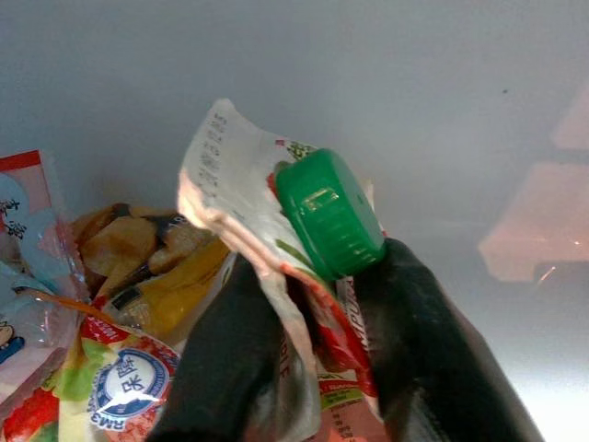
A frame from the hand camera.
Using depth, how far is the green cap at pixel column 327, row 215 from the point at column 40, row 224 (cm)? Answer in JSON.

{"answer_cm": 10.0}

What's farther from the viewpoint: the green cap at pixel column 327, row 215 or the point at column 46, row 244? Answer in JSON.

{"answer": "point at column 46, row 244"}

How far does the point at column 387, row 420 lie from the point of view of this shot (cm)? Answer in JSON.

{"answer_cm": 6.3}

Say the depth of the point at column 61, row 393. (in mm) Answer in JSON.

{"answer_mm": 100}

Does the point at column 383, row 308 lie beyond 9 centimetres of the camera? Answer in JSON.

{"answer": false}

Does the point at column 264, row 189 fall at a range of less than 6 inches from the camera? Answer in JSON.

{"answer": true}

